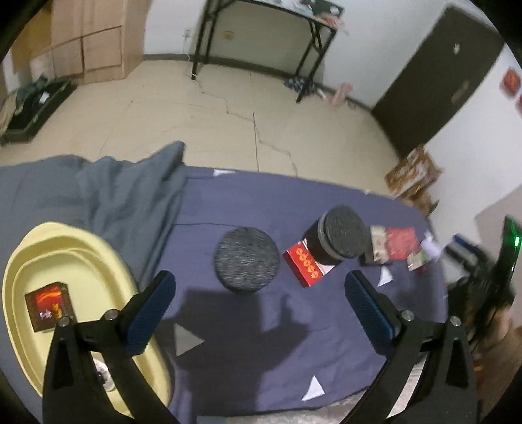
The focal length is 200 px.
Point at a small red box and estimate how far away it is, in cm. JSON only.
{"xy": [305, 265], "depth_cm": 23.9}
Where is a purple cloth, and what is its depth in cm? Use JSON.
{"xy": [261, 202], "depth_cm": 28.6}
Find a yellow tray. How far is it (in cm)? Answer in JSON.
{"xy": [98, 257], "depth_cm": 16.0}
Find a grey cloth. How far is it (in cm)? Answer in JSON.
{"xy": [124, 195], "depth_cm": 21.3}
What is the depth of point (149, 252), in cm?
20.5
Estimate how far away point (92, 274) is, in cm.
15.6
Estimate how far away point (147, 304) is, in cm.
7.4
